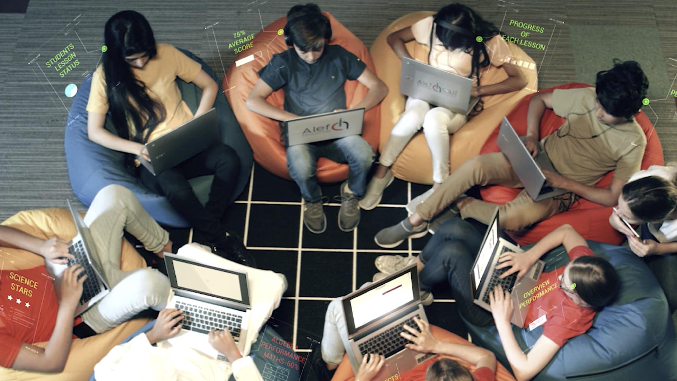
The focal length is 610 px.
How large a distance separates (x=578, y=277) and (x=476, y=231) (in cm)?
57

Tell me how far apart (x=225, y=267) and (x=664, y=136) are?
104 inches

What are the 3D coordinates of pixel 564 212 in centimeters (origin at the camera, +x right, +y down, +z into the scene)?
(111, 11, 297)

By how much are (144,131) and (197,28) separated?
3.92ft

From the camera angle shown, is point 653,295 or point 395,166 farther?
point 395,166

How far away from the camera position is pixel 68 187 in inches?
132

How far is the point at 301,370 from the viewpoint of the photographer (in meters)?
2.54

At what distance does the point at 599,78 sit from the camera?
2.71 metres

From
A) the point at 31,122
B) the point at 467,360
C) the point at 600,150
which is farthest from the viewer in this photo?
the point at 31,122

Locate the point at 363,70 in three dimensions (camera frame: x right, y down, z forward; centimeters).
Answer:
(13, -63, 316)

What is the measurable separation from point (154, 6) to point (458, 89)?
2196 millimetres

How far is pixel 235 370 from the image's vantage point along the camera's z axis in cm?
229

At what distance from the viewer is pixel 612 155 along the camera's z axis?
2816 mm

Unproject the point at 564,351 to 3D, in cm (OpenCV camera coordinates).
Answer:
(88, 63, 237)

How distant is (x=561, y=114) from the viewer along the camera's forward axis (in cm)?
300

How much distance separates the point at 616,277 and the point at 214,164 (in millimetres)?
1887

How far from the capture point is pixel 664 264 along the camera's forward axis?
272cm

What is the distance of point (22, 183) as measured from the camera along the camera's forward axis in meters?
3.34

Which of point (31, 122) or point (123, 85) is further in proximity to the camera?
point (31, 122)

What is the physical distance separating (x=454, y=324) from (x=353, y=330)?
80 centimetres

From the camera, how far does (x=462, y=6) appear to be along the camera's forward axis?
9.75 ft

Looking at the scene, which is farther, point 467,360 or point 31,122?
point 31,122

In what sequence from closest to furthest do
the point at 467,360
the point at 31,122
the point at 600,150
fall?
the point at 467,360 → the point at 600,150 → the point at 31,122
